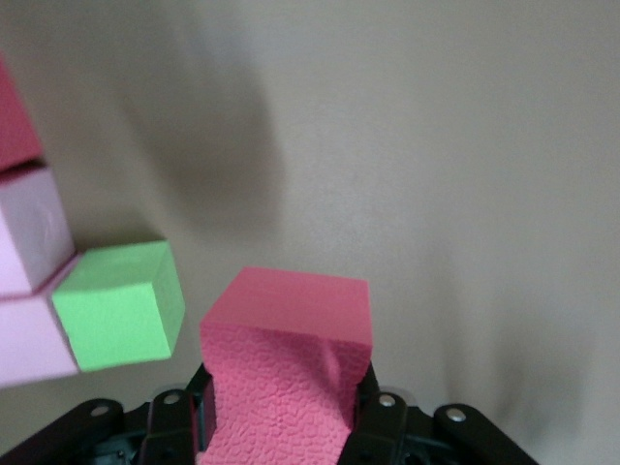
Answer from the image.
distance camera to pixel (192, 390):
12 centimeters
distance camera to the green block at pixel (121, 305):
23 centimeters
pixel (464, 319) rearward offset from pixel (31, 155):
12 centimeters
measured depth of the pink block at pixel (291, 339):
12 centimeters
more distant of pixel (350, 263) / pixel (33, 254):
pixel (350, 263)
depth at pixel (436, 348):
36 centimeters
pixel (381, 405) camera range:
11 centimeters
